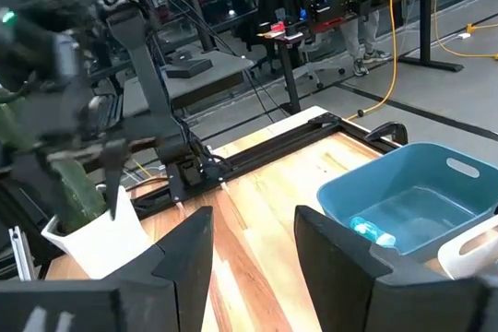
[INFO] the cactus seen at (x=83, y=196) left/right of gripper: Left
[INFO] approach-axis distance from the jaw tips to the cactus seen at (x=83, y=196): 0.33 m
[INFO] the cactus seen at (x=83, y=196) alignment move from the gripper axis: Left by 0.25 m, then down by 0.16 m
